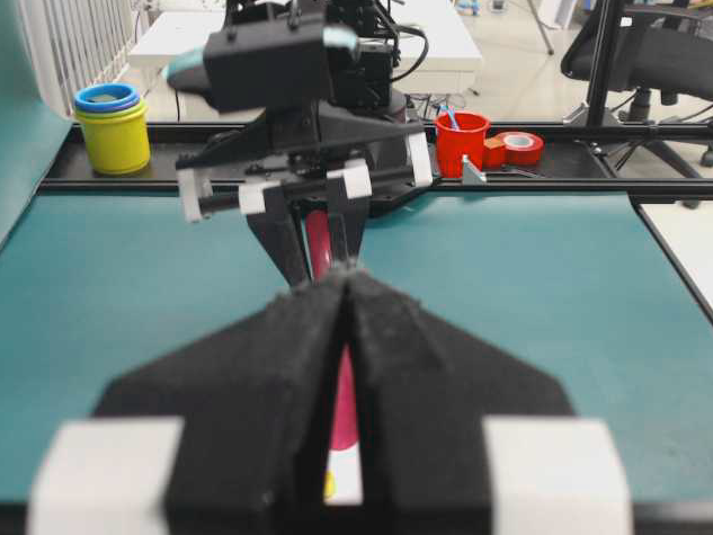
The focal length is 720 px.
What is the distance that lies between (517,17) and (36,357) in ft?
12.97

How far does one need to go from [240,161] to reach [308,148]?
0.04 meters

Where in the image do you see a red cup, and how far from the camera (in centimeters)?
[462,140], 82.7 centimeters

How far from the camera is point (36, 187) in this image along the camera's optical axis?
2.578 feet

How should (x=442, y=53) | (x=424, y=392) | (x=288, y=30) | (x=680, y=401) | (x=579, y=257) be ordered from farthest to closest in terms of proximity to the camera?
(x=442, y=53) → (x=579, y=257) → (x=680, y=401) → (x=288, y=30) → (x=424, y=392)

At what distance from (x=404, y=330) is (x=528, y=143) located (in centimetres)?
83.6

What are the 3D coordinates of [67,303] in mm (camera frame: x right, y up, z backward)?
(-254, -32, -622)

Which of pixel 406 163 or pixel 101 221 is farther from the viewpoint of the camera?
pixel 101 221

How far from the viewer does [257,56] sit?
0.33 metres

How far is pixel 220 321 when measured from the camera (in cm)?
60.7

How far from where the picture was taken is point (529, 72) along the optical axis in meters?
3.48

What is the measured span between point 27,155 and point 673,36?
77.61 inches

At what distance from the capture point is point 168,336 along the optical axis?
0.59m

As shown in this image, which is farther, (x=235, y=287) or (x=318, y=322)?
(x=235, y=287)

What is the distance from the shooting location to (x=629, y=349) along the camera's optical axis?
585 millimetres

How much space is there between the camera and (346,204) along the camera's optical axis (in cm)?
39.0

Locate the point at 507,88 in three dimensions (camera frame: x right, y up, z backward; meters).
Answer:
(0.703, 0.835, -3.345)

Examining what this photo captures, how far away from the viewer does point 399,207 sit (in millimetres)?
768
